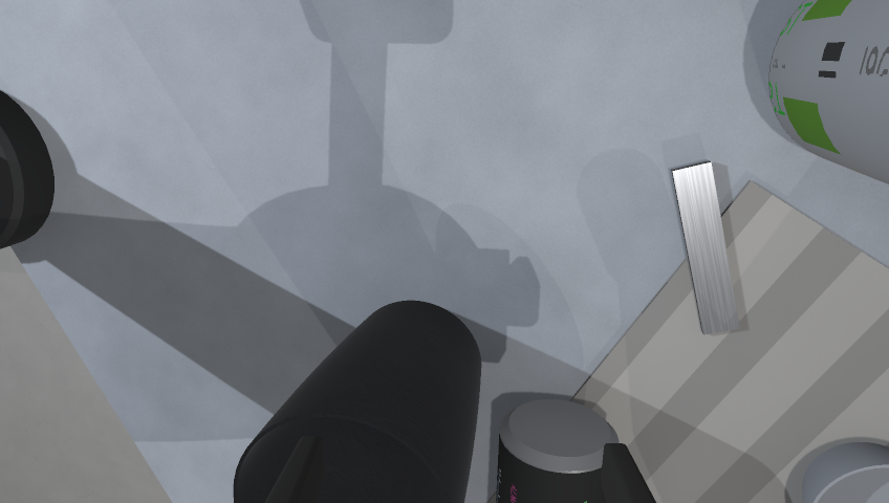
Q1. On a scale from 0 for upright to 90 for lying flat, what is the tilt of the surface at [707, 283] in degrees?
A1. 90 degrees

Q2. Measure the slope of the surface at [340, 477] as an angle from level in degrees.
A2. 87 degrees

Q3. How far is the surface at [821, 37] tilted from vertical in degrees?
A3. 0 degrees

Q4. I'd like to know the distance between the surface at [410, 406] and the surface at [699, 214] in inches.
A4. 6 inches

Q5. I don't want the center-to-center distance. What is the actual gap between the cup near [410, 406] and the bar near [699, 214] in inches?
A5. 4 inches

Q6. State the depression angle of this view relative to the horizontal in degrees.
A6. 70 degrees

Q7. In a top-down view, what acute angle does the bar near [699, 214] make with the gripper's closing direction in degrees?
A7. 74 degrees

